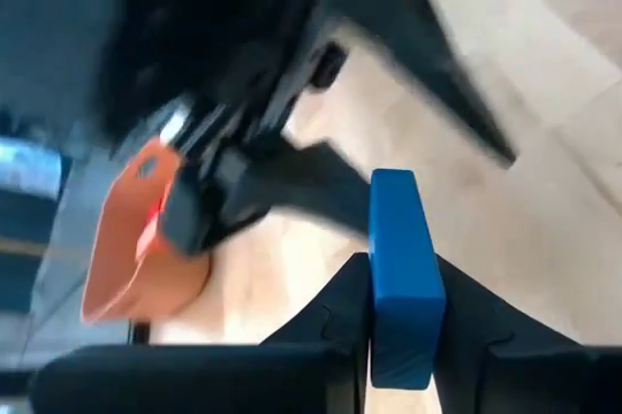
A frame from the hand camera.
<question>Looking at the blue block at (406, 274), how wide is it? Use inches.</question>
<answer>0.5 inches</answer>
